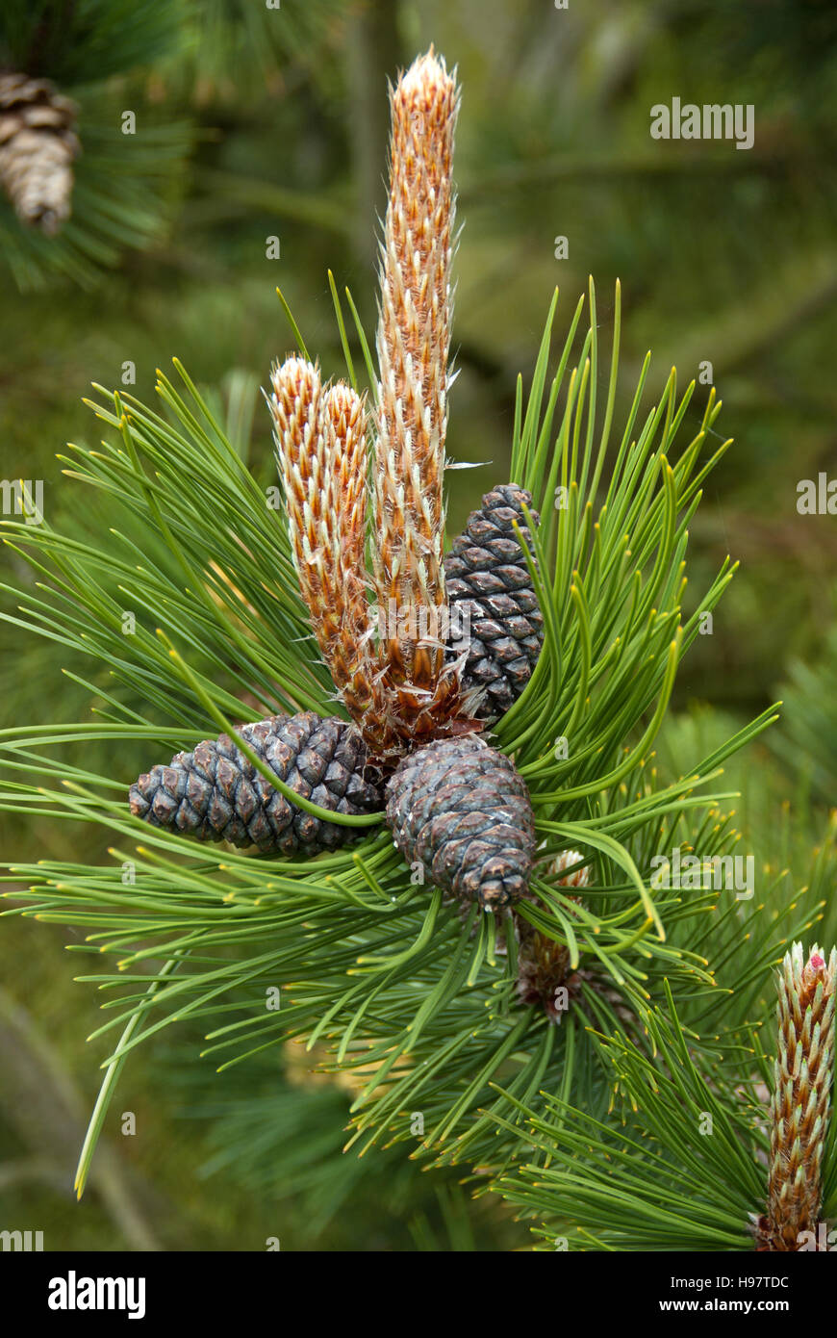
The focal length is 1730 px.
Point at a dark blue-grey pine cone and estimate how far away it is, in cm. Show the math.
Pixel: (257, 805)
Opposite edges: (131, 802), (364, 775)
Apparent span = sqrt((364 - 131)**2 + (802 - 775)**2) = 235 px
Real span ~ 6.4 cm
Depth = focal length * real span / apparent span = 1730 * 6.4 / 235 = 47.1 cm
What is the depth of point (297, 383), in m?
0.456
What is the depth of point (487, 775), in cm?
45.9
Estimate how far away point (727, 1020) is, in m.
0.571
